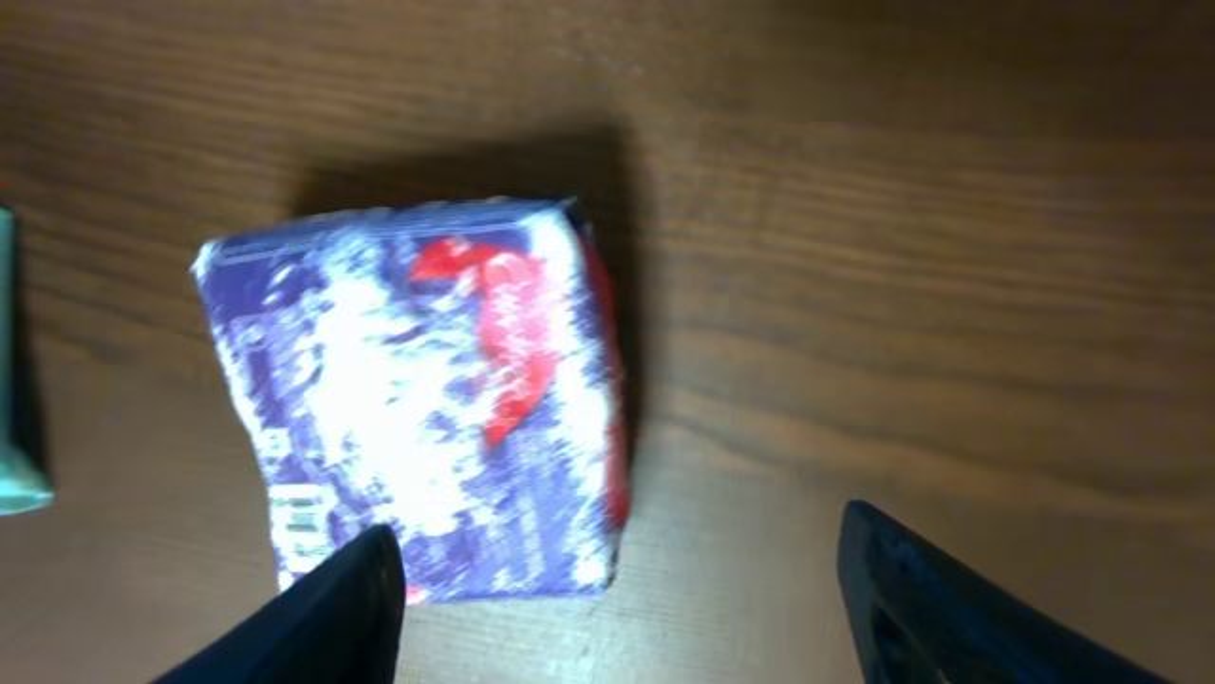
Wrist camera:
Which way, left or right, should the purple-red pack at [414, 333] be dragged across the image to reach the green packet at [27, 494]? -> left
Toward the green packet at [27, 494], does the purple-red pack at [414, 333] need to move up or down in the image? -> down
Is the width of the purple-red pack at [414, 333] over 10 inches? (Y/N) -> N
